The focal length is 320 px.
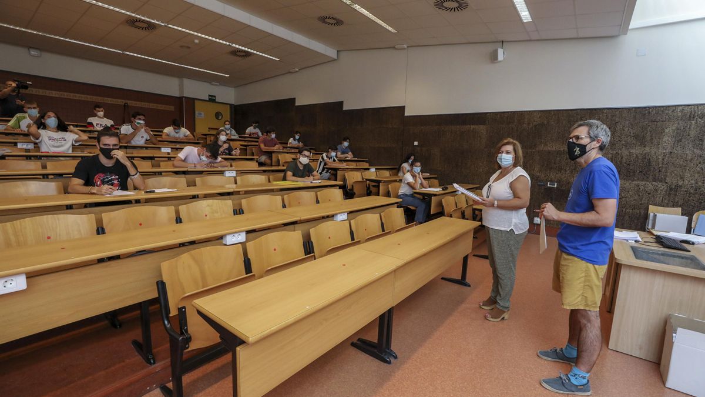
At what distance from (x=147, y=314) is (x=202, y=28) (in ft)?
24.6

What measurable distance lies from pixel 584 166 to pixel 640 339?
1.45m

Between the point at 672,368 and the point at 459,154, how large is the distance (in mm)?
6122

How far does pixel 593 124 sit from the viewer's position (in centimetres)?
196

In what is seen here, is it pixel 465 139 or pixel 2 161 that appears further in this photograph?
pixel 465 139

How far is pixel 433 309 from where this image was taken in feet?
9.91

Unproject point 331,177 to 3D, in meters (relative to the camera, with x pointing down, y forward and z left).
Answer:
(-0.49, 7.65, 0.51)

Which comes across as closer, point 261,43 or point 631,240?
point 631,240

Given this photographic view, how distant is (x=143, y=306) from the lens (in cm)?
200

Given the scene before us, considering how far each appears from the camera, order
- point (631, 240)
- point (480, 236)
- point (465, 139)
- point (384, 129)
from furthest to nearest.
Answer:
point (384, 129) → point (465, 139) → point (480, 236) → point (631, 240)

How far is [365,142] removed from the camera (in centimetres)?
960

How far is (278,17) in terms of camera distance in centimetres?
725

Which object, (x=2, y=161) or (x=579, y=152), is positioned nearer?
(x=579, y=152)

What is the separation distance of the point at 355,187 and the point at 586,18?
4.79 meters

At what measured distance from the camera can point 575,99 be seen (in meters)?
6.24

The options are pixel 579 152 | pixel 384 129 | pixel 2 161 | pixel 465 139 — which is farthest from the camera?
pixel 384 129

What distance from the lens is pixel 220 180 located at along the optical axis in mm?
4512

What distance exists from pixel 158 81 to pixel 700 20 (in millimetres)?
15207

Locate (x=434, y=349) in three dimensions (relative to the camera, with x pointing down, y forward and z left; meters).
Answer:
(1.12, 2.39, -0.61)

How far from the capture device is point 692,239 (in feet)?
9.45

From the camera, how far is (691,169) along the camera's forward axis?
5379 mm

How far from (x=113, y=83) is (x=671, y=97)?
15.4 meters

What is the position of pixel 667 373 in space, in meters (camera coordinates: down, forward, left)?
(1.12, 2.08, -2.03)
